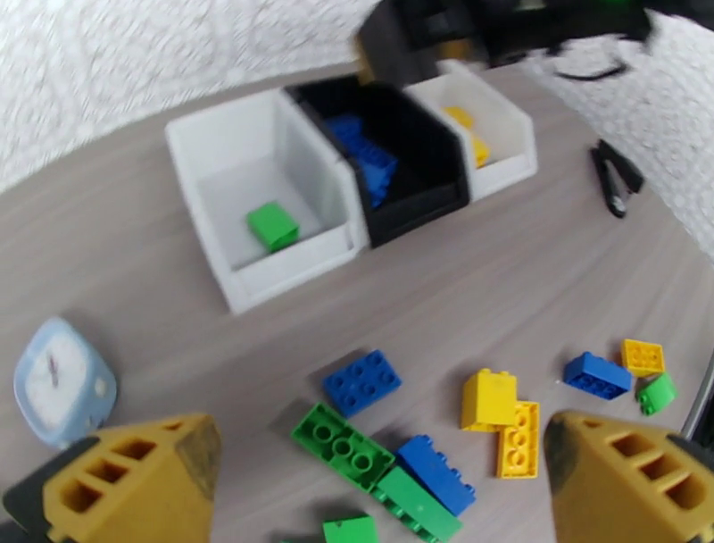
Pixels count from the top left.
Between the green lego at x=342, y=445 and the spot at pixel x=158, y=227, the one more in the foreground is the green lego at x=342, y=445.
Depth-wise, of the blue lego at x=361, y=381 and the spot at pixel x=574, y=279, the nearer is the blue lego at x=361, y=381.
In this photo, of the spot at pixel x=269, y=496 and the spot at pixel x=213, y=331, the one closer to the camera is the spot at pixel x=269, y=496.
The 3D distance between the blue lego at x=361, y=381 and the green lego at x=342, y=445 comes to 1.9 in.
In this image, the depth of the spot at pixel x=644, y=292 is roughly 14.5 in.
